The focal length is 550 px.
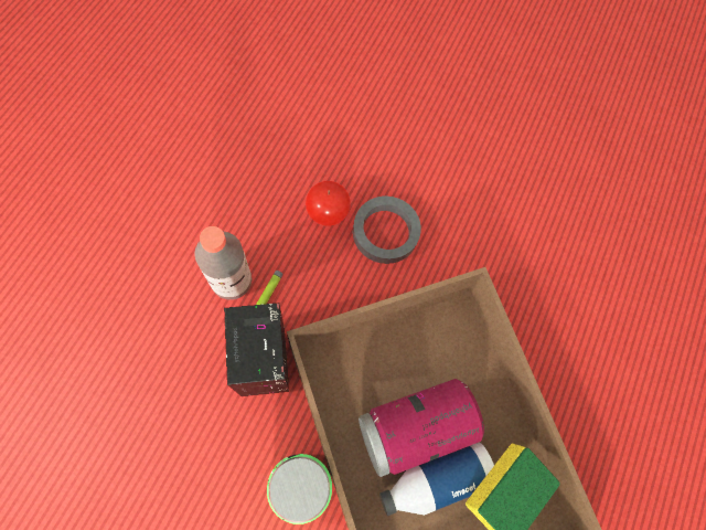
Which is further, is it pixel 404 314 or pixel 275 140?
pixel 275 140

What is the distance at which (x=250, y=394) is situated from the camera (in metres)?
0.779

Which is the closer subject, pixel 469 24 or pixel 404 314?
pixel 404 314

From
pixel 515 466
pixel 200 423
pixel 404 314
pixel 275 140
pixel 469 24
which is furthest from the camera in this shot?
pixel 469 24

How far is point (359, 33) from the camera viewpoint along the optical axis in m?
1.013

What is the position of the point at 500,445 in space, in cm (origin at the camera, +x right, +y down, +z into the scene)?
(21.1, 25.8, 79.3)

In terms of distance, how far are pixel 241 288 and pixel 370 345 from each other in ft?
0.682

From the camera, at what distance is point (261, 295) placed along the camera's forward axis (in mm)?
830

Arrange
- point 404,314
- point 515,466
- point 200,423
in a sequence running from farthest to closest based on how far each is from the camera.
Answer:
point 404,314, point 200,423, point 515,466

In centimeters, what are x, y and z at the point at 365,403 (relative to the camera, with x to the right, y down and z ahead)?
(1.8, 20.0, 79.8)

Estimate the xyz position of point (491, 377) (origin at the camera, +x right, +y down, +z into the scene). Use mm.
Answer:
(206, 167, 824)

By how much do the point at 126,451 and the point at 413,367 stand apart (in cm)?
41.7

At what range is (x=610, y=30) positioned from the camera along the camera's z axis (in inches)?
41.69

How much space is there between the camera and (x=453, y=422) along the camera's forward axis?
2.337ft

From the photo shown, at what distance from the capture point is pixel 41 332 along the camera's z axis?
799 millimetres

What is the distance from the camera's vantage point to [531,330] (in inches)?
33.64

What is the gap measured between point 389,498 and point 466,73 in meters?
0.726

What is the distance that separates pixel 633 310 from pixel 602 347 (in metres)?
0.084

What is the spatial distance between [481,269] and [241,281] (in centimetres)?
34.5

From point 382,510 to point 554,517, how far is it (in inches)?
9.46

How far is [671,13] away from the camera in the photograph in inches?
42.66

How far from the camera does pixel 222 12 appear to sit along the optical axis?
1006 millimetres

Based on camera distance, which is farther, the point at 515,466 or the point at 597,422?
the point at 597,422
